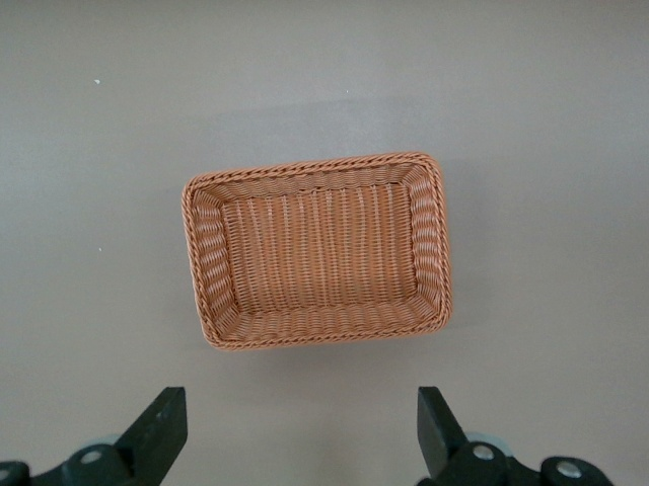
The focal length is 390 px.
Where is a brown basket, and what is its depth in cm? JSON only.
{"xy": [326, 250], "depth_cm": 57.9}
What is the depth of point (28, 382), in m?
0.620
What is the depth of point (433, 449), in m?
0.127
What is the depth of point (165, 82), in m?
0.556
